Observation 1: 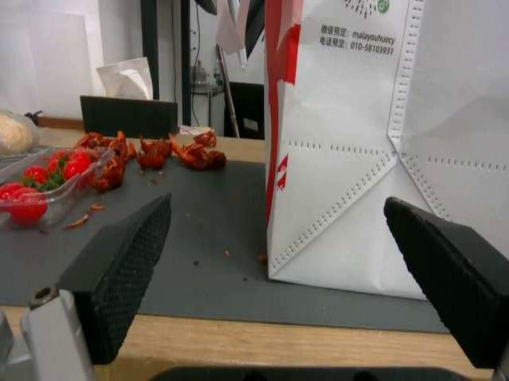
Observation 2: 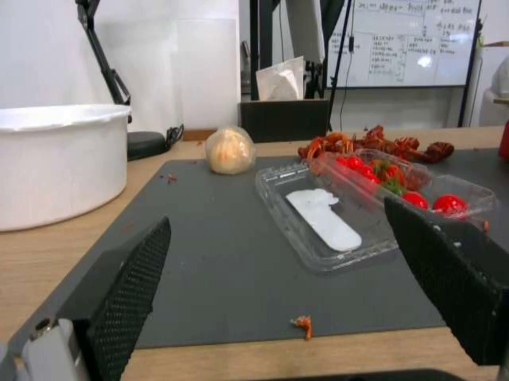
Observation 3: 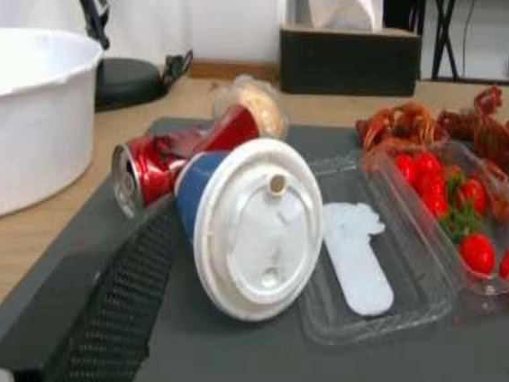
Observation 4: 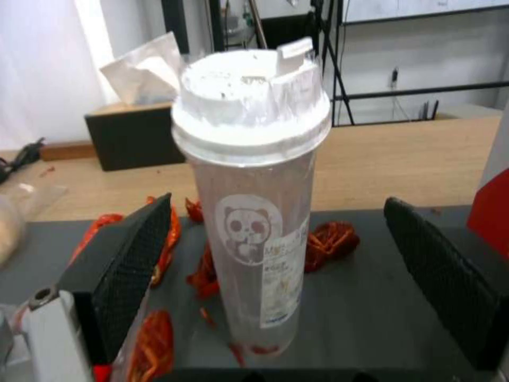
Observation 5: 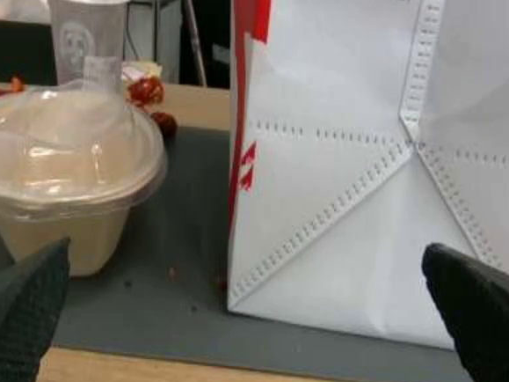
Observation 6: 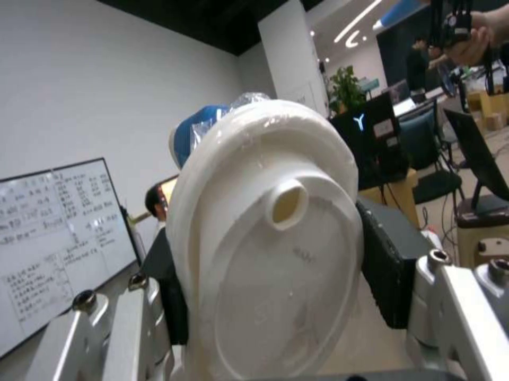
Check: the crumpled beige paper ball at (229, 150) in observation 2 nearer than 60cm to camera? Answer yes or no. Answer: yes
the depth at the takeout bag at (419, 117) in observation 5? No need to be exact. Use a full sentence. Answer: Looking through the camera, the takeout bag at (419, 117) in observation 5 is about 25cm away.
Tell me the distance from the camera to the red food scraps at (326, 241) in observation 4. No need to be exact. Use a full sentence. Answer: Measured from the camera, the red food scraps at (326, 241) in observation 4 is 27cm away.
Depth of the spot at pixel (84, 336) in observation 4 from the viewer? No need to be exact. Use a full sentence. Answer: Seen from the camera, the spot at pixel (84, 336) in observation 4 lies at a depth of 7cm.
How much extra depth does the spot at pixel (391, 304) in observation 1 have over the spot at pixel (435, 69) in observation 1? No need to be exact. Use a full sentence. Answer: Seen from the camera, the spot at pixel (391, 304) in observation 1 lies further off than the spot at pixel (435, 69) in observation 1 by about 4cm.
